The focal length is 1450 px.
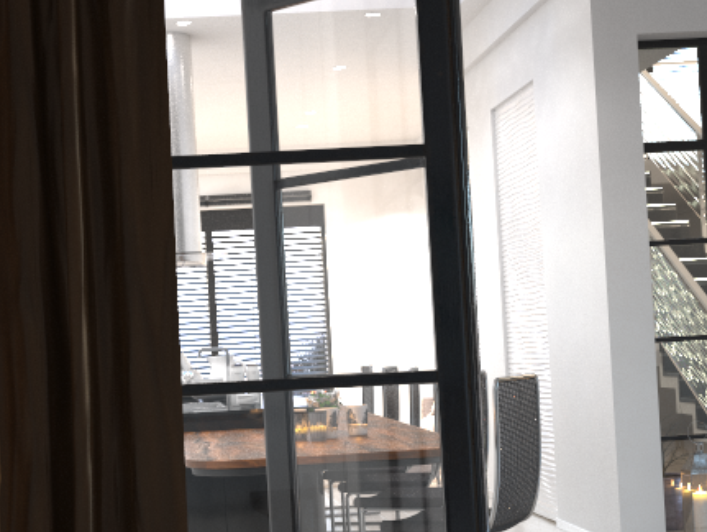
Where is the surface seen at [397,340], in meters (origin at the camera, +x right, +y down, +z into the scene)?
(0.10, 0.17, 3.32)

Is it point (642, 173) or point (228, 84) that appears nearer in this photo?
point (228, 84)

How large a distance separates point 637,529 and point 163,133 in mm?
5366

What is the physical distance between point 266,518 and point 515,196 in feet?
21.5

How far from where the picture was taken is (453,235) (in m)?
3.34

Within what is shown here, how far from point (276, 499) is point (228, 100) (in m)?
0.91

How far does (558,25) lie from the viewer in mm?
8371

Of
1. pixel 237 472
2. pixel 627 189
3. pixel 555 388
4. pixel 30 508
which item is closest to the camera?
pixel 30 508

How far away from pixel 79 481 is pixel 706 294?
569cm

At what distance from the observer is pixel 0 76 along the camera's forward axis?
116 inches

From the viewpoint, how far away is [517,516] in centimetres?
590

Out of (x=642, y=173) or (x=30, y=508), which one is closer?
(x=30, y=508)

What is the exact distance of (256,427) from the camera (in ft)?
10.7

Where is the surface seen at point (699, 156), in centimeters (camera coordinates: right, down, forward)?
(184, -58, 801)

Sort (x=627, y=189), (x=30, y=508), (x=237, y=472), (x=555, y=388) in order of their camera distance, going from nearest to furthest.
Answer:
(x=30, y=508) < (x=237, y=472) < (x=627, y=189) < (x=555, y=388)

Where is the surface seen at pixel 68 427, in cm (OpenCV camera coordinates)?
(-58, 33, 292)

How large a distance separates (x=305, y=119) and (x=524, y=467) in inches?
114

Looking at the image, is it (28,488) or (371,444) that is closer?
(28,488)

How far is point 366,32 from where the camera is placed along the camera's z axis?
3349mm

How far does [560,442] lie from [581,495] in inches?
18.3

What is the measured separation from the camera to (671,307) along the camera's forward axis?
26.1 ft

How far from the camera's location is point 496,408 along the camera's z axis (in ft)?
18.5

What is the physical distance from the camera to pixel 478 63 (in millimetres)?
10361
